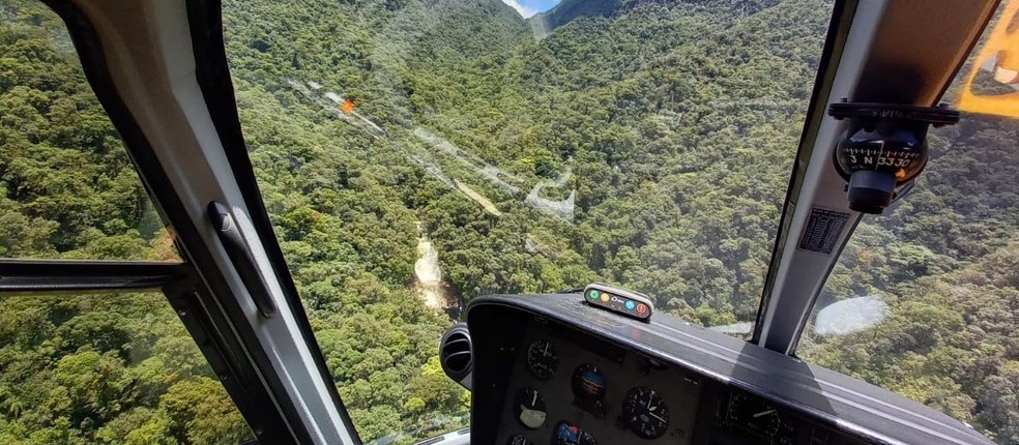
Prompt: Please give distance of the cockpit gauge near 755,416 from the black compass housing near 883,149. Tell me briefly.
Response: Just about 356 millimeters.

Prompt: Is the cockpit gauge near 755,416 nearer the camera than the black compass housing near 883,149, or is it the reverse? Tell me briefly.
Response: The black compass housing is nearer.

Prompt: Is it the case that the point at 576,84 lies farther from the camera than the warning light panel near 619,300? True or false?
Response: true

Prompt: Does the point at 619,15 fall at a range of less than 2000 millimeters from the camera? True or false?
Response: true

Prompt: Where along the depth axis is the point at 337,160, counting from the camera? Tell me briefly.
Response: 821 millimeters from the camera.

